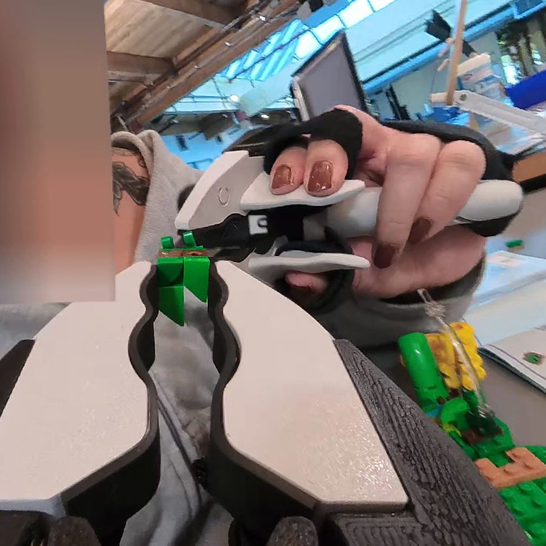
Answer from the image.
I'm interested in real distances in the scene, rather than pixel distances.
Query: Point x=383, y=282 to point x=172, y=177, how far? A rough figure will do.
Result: 18 cm
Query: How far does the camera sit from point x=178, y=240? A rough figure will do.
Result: 30 cm
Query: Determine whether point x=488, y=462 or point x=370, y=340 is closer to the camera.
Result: point x=488, y=462
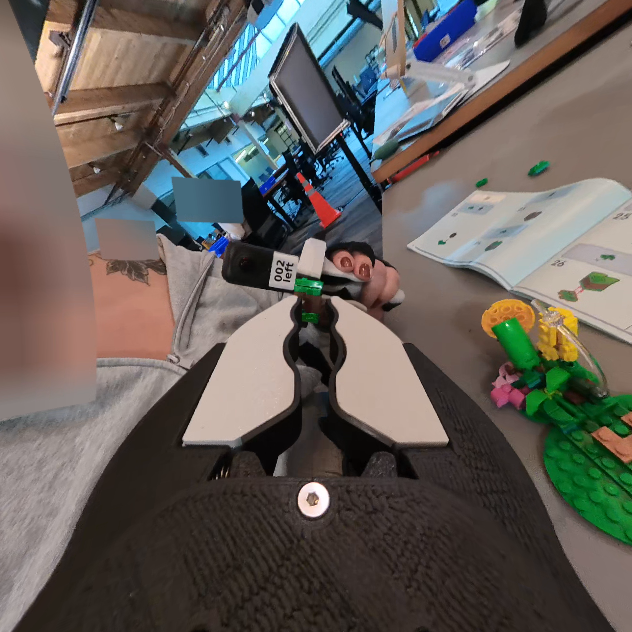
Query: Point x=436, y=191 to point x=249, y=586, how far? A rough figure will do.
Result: 56 cm
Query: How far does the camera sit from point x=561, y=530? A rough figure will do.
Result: 14 cm
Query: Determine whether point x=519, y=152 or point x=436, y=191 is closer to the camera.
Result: point x=519, y=152
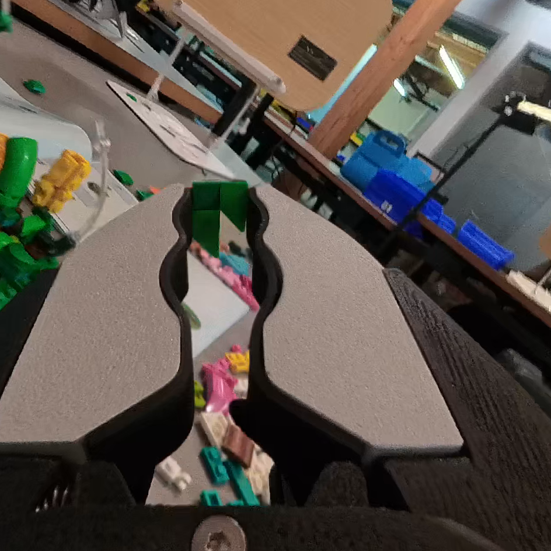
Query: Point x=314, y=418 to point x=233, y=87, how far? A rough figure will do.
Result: 267 cm
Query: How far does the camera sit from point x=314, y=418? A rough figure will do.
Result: 7 cm
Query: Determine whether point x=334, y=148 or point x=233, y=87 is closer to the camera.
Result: point x=233, y=87
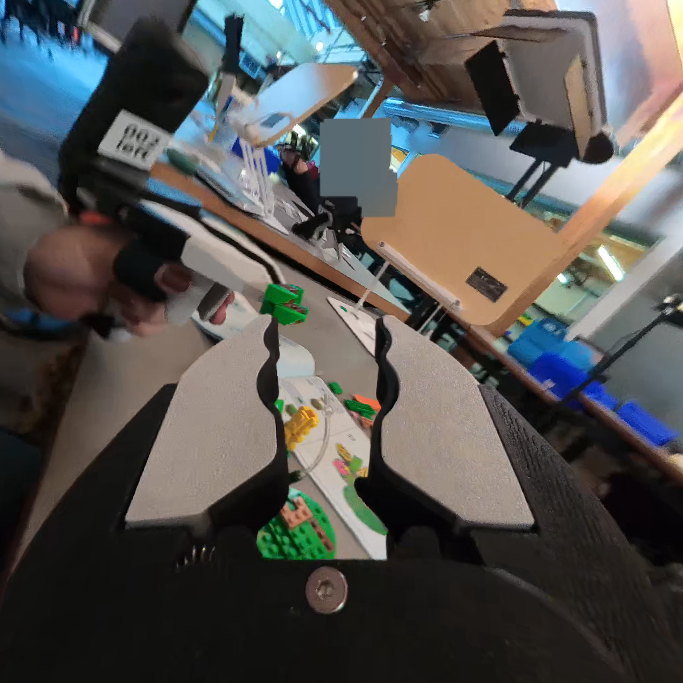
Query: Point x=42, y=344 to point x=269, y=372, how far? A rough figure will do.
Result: 135 cm
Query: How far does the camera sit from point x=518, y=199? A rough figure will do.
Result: 489 cm
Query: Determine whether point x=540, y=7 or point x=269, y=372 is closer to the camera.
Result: point x=269, y=372
